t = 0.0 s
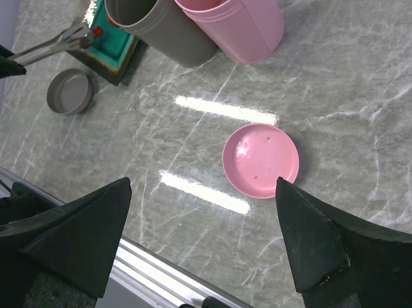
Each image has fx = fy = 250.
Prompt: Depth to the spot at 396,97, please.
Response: The camera's distance to the spot at 396,97 comes out to 0.322 m.

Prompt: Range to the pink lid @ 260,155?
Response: Along the camera's viewing axis, the pink lid @ 260,155 is 0.385 m out.

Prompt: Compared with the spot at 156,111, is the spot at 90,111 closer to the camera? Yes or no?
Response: No.

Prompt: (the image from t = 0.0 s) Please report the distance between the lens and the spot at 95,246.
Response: The range from the camera to the spot at 95,246 is 0.105 m.

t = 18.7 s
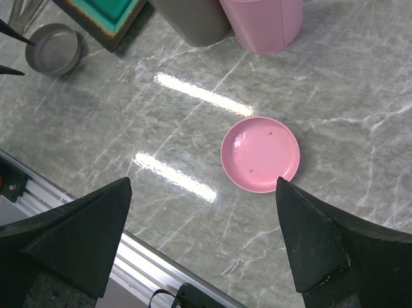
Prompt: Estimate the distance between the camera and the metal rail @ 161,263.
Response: Relative to the camera, the metal rail @ 161,263 sits at a depth of 0.439 m.

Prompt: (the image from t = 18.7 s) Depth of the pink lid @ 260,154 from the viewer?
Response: By my estimate, the pink lid @ 260,154 is 0.382 m from the camera.

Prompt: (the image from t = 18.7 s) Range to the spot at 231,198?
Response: Looking through the camera, the spot at 231,198 is about 0.403 m away.

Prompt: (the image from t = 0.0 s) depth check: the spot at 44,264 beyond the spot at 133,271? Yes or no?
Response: No.

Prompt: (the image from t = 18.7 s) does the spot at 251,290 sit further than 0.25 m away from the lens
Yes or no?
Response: Yes.

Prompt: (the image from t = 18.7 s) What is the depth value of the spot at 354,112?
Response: Along the camera's viewing axis, the spot at 354,112 is 0.352 m out.

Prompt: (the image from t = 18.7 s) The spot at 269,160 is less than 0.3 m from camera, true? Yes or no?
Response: No.

